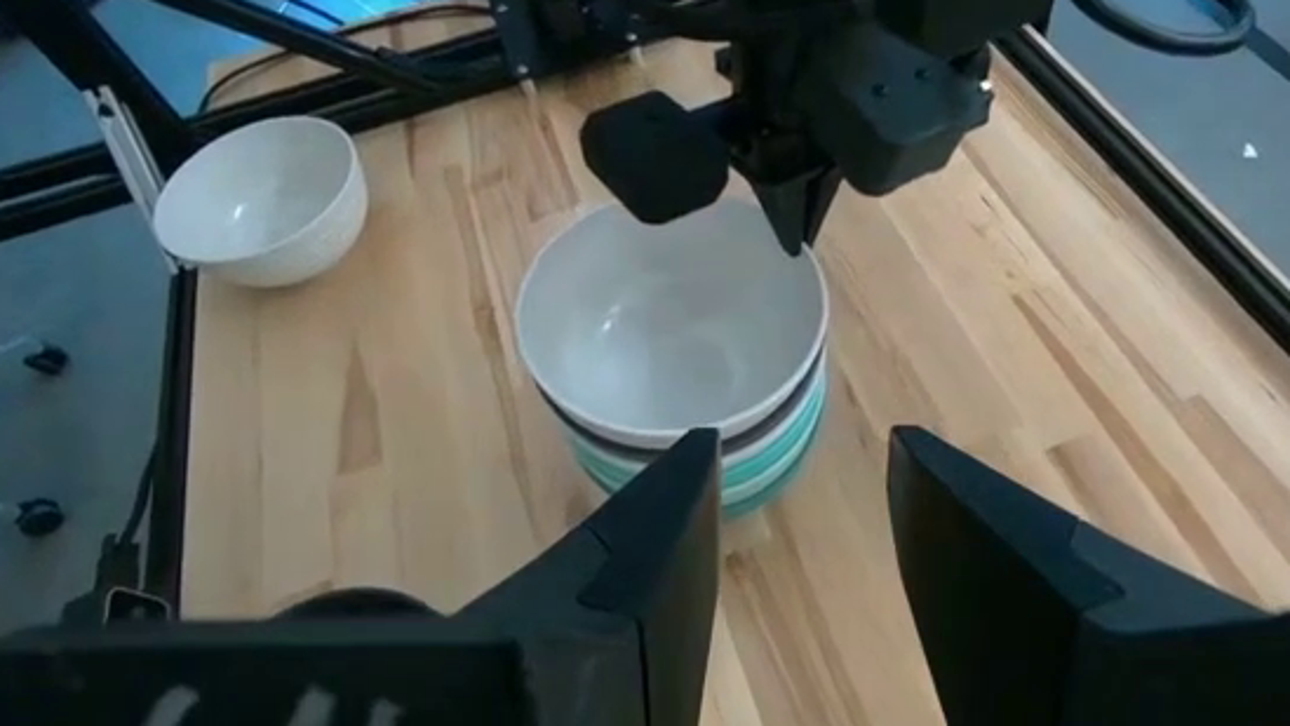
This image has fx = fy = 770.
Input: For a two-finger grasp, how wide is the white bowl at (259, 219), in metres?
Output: 0.155 m
